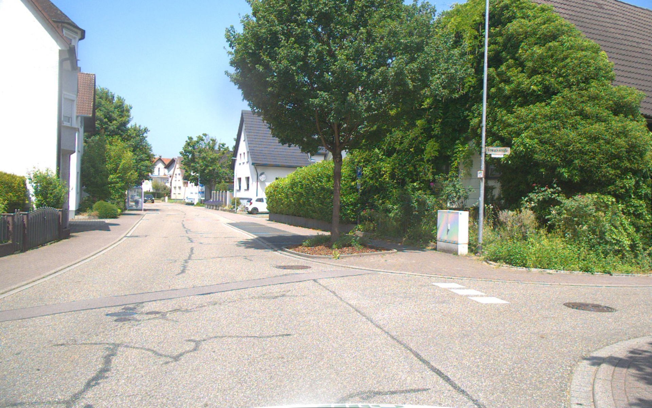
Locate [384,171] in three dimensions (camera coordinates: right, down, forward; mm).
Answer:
(2112, -1121, 21776)

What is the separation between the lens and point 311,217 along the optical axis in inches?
1148

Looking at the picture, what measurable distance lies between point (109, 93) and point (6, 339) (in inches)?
2181

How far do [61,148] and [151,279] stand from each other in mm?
12223

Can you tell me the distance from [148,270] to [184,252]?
150 inches

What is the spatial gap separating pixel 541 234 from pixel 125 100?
166 feet

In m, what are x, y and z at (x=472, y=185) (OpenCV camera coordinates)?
(5.08, -0.51, 19.76)

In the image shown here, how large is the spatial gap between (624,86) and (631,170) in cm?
209

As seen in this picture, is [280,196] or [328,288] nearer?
[328,288]

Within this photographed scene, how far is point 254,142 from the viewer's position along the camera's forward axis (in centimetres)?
5328

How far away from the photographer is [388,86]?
13.3 meters

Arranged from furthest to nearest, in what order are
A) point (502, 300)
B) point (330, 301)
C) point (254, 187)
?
point (254, 187), point (502, 300), point (330, 301)

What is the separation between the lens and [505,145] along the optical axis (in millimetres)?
15891

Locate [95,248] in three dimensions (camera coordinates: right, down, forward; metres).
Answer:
(-6.81, 1.32, 15.84)

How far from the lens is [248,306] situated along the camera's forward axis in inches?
302

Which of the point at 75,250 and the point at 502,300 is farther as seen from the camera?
the point at 75,250

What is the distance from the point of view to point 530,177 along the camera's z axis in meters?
15.3

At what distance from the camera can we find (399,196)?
1934 centimetres

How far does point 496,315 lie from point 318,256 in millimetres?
6811

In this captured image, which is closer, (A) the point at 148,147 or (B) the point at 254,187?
(B) the point at 254,187

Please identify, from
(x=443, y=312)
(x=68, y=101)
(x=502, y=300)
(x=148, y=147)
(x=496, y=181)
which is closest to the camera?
(x=443, y=312)

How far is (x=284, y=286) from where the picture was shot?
9.54 metres

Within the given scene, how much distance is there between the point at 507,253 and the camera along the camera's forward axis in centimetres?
1348
